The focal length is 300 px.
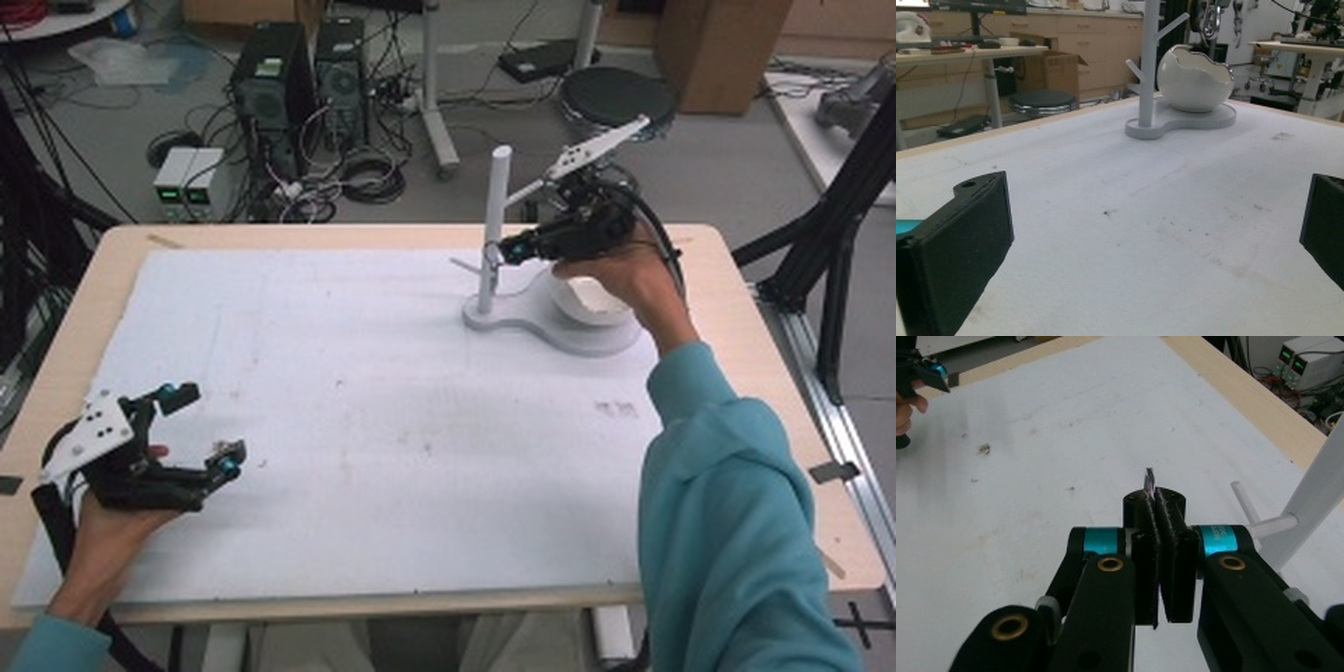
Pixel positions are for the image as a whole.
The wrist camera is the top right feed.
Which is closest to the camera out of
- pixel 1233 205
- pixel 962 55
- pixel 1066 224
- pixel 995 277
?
pixel 995 277

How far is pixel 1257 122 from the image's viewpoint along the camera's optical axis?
0.545m

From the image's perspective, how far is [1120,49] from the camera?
129.07 inches

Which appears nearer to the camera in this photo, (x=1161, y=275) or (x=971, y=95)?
(x=1161, y=275)

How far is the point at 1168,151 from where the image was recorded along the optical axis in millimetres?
409

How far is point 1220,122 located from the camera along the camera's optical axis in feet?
1.647

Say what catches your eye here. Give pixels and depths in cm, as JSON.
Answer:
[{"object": "stand", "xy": [1149, 69], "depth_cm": 42.1}]

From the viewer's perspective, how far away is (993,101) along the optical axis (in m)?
1.902

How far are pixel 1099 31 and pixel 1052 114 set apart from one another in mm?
2011

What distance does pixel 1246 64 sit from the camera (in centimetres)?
460.4

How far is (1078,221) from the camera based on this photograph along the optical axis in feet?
0.860

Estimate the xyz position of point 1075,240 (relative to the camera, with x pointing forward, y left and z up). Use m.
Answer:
(0.241, 0.035, -0.057)

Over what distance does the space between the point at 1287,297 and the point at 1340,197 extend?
15.1cm

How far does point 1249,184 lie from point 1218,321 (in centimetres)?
19.2

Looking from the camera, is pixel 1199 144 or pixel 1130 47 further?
pixel 1130 47

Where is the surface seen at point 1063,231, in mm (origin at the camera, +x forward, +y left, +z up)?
(250, 46, -52)

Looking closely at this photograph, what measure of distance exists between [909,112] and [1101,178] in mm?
1844

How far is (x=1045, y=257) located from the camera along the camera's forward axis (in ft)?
0.731
